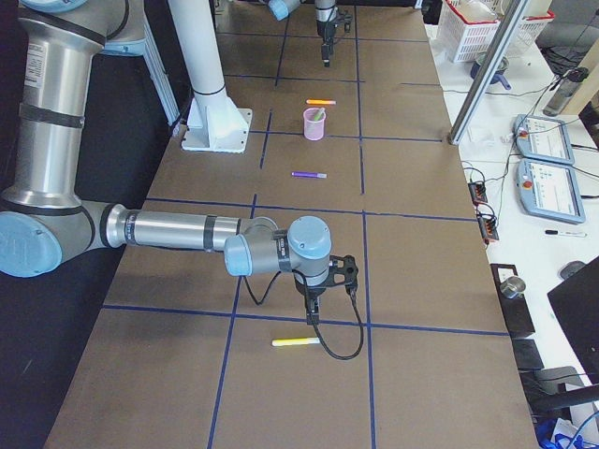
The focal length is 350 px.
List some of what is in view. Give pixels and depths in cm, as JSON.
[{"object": "orange highlighter pen", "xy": [310, 101], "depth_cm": 160.0}, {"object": "green highlighter pen", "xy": [320, 112], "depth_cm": 142.5}, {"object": "black computer mouse", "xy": [569, 268], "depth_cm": 119.5}, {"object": "blue frying pan", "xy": [499, 77], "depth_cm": 176.2}, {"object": "purple highlighter pen", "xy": [318, 175], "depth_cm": 134.0}, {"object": "white tissue paper", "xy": [475, 133], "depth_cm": 162.3}]
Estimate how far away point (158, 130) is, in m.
1.54
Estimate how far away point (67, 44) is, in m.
0.53
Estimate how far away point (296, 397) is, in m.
0.90
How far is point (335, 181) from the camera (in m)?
1.32
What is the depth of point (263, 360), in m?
0.95
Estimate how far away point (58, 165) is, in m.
0.57
